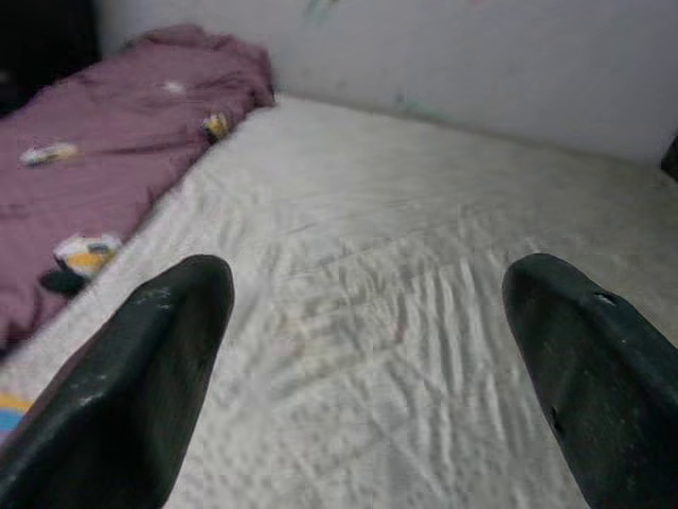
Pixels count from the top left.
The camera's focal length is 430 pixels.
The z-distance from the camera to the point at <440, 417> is 48.7 cm.
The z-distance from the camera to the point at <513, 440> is 47.6 cm.
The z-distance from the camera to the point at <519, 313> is 9.6 cm.
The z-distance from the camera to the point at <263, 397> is 47.5 cm.
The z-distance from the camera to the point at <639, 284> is 78.2 cm.
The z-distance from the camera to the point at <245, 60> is 120.6 cm.
